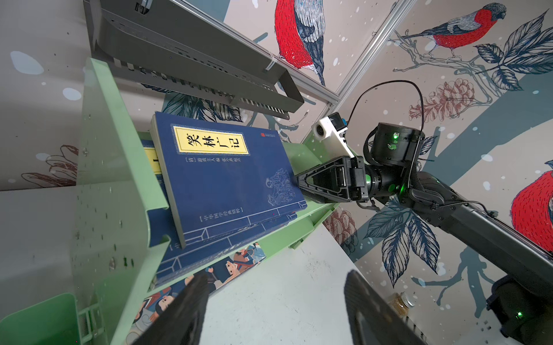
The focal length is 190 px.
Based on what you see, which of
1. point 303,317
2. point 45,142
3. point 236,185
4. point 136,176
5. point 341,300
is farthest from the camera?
point 341,300

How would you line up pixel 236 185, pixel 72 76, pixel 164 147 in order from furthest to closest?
1. pixel 72 76
2. pixel 236 185
3. pixel 164 147

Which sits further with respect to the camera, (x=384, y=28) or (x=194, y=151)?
(x=384, y=28)

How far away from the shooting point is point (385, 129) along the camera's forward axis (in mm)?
323

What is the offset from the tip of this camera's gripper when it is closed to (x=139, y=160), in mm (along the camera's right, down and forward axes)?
(-89, -56, 35)

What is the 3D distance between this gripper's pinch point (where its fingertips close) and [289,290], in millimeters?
524

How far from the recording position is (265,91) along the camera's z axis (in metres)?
0.391

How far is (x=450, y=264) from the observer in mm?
632

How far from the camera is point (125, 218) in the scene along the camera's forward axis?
132 mm

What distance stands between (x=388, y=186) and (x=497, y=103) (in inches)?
20.45

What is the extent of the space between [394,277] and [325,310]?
1.202 ft

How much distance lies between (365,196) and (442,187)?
0.145 metres

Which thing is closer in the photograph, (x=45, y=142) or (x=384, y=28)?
(x=45, y=142)

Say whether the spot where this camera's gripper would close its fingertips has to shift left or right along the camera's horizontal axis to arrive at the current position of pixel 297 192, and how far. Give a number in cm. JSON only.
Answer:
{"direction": "right", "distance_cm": 3.4}

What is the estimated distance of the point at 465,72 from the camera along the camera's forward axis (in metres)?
0.591

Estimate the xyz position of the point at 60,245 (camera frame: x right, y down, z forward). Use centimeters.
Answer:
(-39.5, 13.3, 35.6)

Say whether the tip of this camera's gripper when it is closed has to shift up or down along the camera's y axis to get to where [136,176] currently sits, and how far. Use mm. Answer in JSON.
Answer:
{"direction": "up", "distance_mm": 46}

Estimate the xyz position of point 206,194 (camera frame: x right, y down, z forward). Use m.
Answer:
(-0.069, 0.025, 0.194)

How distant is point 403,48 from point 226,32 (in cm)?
66.0

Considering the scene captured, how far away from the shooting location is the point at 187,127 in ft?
0.727

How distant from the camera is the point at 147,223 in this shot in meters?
0.107

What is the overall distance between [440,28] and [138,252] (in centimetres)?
93.0

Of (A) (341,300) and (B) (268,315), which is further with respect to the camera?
(A) (341,300)

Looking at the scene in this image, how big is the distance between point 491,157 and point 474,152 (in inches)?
1.47

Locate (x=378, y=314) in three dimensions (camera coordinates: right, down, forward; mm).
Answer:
(36, 47, 67)

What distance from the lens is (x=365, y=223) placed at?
2.647 feet

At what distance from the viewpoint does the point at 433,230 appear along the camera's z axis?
2.157 feet
